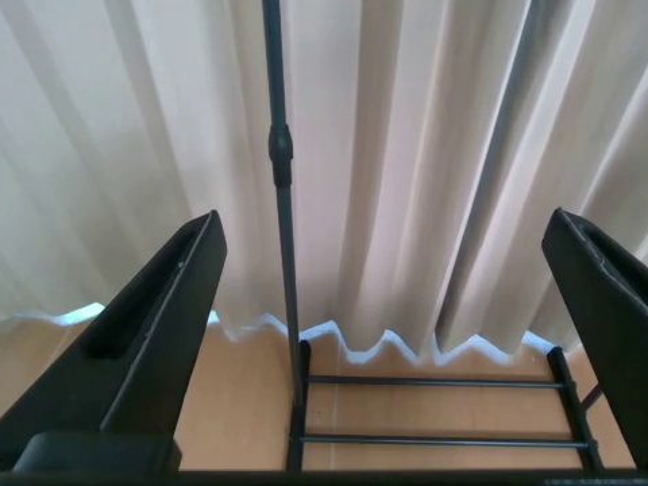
What distance separates the spot at pixel (319, 442) from the camera?
A) 57.4 cm
B) 115.1 cm
Answer: B
Give the depth of the spot at pixel (509, 249) relative to the camera.
A) 105.2 cm
B) 234.5 cm
C) 157.1 cm
D) 70.5 cm
Answer: A
Say how far the spot at pixel (604, 178) is from the spot at pixel (234, 385).
A) 106.7 cm
B) 160.1 cm
Answer: A
Is the spot at pixel (70, 208) more remote from the camera than the spot at pixel (234, 385)?
A) Yes
B) No
Answer: B
Tell me if the spot at pixel (604, 178) is farther away than the spot at pixel (8, 235).
A) No
B) Yes
Answer: A
Is the spot at pixel (193, 34) in excess of 100 cm from the lens?
A) Yes
B) No
Answer: B
